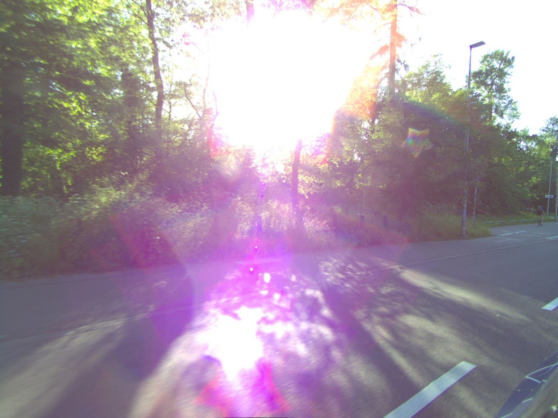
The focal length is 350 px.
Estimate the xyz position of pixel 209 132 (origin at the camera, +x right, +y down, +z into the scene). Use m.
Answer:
(-4.77, -5.03, 23.42)

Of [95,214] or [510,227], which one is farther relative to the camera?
[510,227]

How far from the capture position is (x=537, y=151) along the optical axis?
2638 inches

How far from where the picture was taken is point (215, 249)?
26.9 ft

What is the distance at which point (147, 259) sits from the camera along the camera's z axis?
23.2 feet

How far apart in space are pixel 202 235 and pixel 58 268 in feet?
10.3

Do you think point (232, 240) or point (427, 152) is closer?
point (232, 240)

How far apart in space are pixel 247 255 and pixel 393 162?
1030cm

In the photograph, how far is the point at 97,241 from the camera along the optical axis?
265 inches

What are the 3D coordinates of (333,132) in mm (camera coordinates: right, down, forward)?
(2267, -3070, 14653)

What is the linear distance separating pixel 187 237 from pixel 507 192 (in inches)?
1622

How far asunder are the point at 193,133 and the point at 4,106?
1259 cm

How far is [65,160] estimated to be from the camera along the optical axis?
13.8 metres

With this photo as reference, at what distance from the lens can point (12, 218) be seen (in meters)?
6.01

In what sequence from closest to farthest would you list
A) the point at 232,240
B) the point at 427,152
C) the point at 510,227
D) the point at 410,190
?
the point at 232,240, the point at 427,152, the point at 410,190, the point at 510,227

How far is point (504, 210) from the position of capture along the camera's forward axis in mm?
39228

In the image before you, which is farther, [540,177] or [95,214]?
[540,177]

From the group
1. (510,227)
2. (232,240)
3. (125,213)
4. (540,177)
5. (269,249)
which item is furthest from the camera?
(540,177)

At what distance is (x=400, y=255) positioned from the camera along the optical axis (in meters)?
9.75

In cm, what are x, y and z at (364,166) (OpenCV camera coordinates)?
(404, -194, 1660)

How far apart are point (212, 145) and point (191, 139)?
1403mm

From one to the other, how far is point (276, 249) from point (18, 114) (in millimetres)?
8444

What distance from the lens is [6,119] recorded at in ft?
27.8
